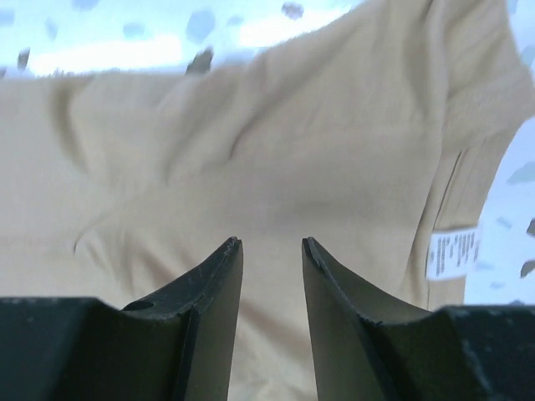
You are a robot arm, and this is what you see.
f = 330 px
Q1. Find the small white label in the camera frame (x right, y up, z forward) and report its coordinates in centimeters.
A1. [10.7, -2.5, 19.3]

